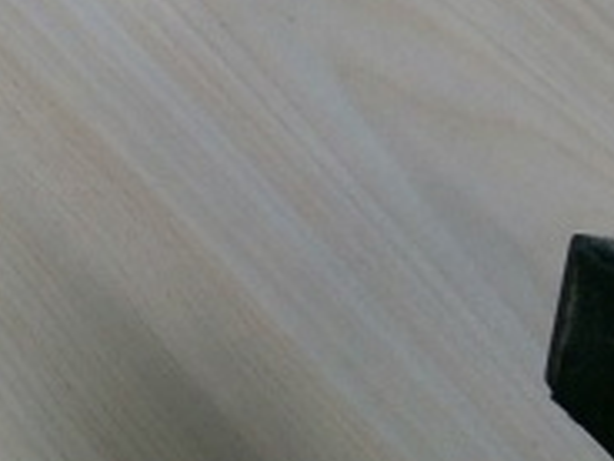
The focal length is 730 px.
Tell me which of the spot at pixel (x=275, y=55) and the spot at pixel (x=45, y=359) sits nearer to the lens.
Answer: spot at pixel (x=45, y=359)
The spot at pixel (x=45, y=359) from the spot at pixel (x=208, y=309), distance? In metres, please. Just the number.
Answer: 0.035
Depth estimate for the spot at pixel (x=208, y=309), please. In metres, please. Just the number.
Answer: 0.152
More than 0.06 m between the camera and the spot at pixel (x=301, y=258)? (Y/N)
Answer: Y
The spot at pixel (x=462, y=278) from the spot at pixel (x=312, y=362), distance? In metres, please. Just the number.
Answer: 0.038
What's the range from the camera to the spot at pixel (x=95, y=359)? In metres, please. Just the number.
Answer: 0.144
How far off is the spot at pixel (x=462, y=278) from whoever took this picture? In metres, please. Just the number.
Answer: 0.167
